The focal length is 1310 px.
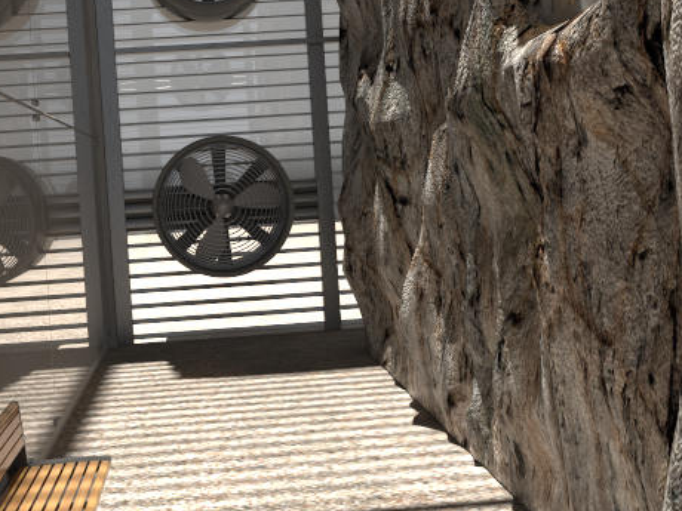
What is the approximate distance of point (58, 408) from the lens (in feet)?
33.0

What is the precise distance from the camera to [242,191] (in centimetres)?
1531

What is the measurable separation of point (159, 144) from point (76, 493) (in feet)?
33.0

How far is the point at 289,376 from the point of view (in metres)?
12.7

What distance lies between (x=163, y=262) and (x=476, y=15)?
9624 mm

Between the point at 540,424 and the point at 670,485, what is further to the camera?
the point at 540,424

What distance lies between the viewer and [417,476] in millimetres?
8241

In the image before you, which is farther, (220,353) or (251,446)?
(220,353)

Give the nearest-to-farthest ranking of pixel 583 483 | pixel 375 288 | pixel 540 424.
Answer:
1. pixel 583 483
2. pixel 540 424
3. pixel 375 288

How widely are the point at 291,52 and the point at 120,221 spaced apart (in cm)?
296

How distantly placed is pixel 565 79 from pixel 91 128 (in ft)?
33.5

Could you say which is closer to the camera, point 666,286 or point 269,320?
point 666,286

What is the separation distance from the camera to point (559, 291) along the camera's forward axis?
19.3ft

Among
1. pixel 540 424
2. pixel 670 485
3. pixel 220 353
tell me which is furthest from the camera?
pixel 220 353

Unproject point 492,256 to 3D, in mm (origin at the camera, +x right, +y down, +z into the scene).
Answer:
(923, 7, 8049)

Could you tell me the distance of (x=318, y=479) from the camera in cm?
831

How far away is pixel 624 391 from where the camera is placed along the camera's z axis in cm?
533

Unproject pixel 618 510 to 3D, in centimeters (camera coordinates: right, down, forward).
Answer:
(120, 110, 579)

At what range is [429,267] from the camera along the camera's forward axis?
9634 millimetres

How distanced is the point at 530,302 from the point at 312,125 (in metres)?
9.43

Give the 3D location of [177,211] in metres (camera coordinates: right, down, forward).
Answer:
(-1.98, -0.54, 15.79)

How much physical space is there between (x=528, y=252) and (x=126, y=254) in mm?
9545

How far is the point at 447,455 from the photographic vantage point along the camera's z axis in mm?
8788
